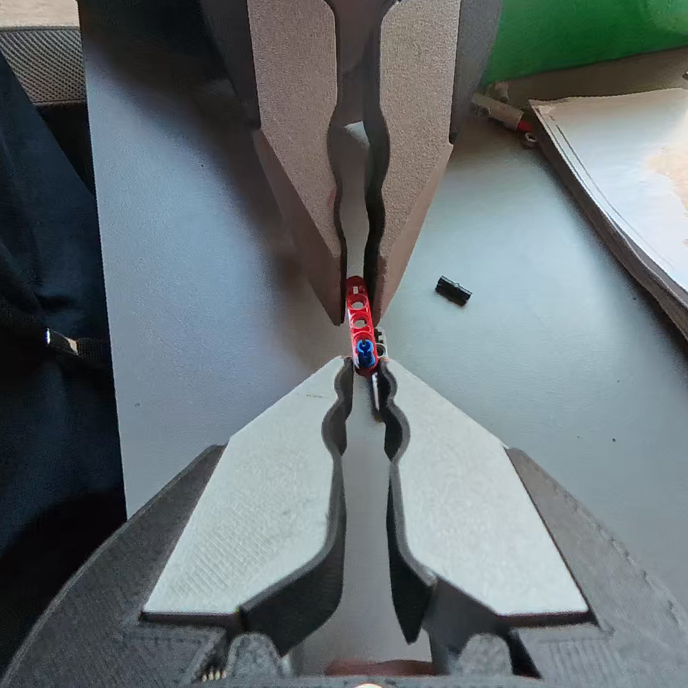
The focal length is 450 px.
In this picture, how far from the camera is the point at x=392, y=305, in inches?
8.0 in.
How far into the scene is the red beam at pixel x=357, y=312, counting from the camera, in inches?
6.0 in.
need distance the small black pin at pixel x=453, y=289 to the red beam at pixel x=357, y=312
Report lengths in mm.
69 mm.
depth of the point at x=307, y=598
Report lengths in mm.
65 mm.
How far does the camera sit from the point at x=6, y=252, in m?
0.198 m.
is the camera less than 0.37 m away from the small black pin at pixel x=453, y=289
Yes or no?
Yes.
